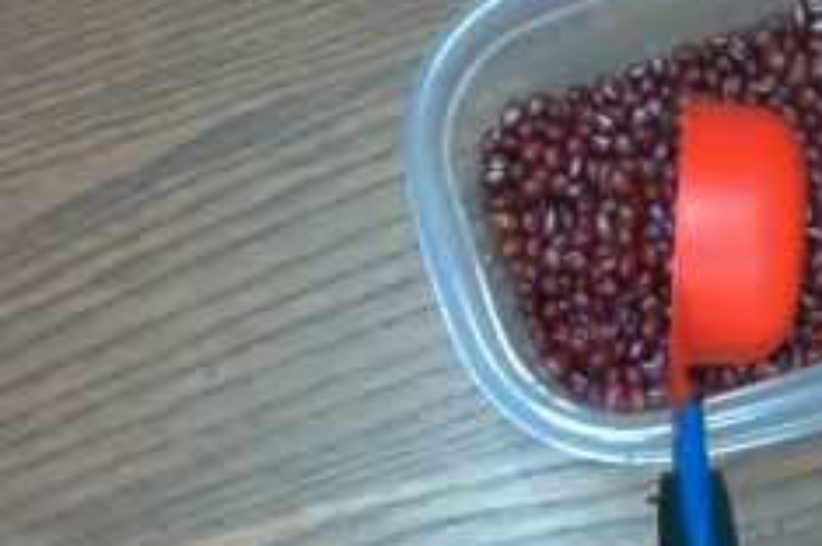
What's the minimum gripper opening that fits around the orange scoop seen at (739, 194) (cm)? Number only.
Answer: 2.9
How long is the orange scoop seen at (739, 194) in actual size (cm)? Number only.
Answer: 5.8
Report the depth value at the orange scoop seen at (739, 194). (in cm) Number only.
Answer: 25.0
